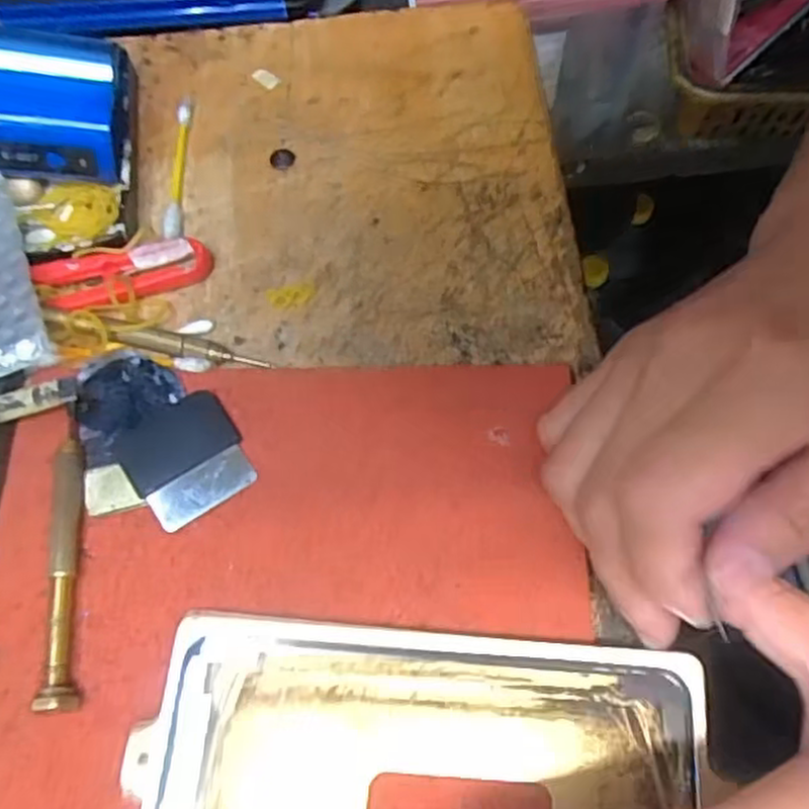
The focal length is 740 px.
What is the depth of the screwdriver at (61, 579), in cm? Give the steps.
Opposite edges: (69, 409), (63, 711)
True size across the view ≈ 9.9 cm
Size in pixels = sqrt((69 - 63)^2 + (711 - 409)^2) = 302 px
Distance from the camera = focal length * true size / size in pixels = 740 * 9.9 / 302 = 24.3 cm
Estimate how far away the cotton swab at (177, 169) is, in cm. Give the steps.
Opposite edges: (183, 100), (171, 239)
True size across the view ≈ 5.8 cm
Size in pixels = sqrt((183 - 171)^2 + (239 - 100)^2) = 140 px
Distance from the camera = focal length * true size / size in pixels = 740 * 5.8 / 140 = 30.7 cm
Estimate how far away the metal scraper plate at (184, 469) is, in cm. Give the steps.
Opposite edges: (133, 490), (236, 425)
True size across the view ≈ 4.2 cm
Size in pixels = sqrt((236 - 133)^2 + (490 - 425)^2) = 122 px
Distance from the camera = focal length * true size / size in pixels = 740 * 4.2 / 122 = 25.5 cm
